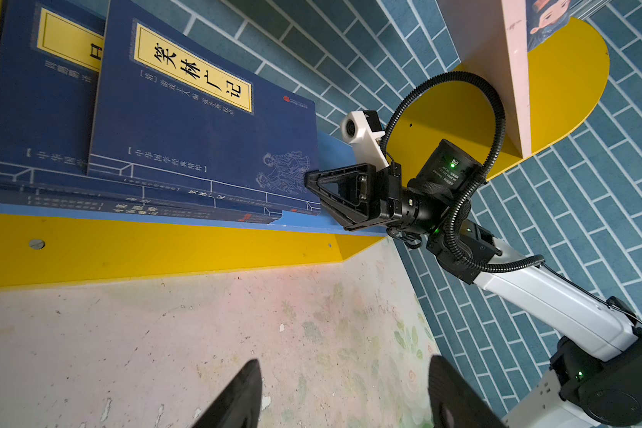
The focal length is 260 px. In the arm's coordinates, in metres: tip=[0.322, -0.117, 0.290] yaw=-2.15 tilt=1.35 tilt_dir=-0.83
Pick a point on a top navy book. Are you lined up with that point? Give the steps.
Top navy book: at (197, 127)
Spot straight below the gripper: below the image
Offset right in the image ~ -0.080 m
Offset up in the image ~ 0.163 m
Image right, in the arm's axes = (cos(yaw), sin(yaw)) = (cos(-2.15), sin(-2.15)) = (-0.547, -0.837)
Image up, in the arm's axes = (-sin(yaw), cos(yaw)) = (0.837, -0.547)
Move = offset right * image right + offset up * image up = -0.080 * (-0.547, -0.837) + 0.163 * (0.837, -0.547) = (0.180, -0.022) m
Goal = tip + move = (0.322, -0.117) + (0.180, -0.022) = (0.502, -0.139) m
Length of the move = sqrt(0.180**2 + (-0.022)**2) = 0.181 m
Lined up (within 0.02 m)? 0.181 >= 0.02, so no
